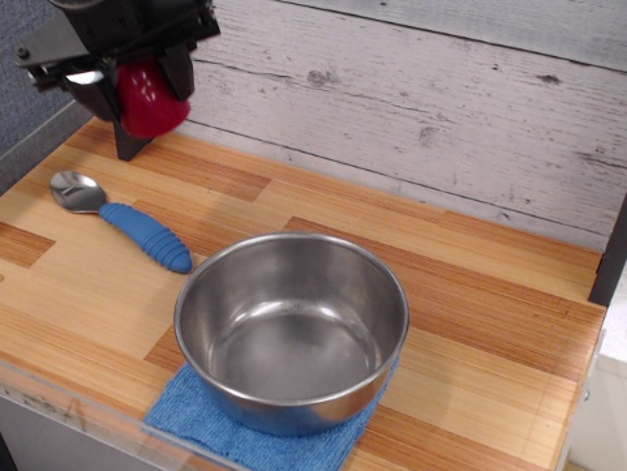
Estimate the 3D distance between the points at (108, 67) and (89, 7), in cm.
7.1
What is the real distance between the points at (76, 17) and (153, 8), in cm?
4.7
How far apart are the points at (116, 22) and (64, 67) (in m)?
0.05
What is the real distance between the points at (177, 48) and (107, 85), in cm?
5.5
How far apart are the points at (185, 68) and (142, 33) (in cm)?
3.8
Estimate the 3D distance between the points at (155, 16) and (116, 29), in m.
0.03
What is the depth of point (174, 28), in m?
0.40
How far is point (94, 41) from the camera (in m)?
0.38
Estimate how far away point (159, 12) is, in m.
0.39
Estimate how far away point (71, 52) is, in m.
0.39
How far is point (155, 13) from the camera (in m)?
0.39
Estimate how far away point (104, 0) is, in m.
0.35
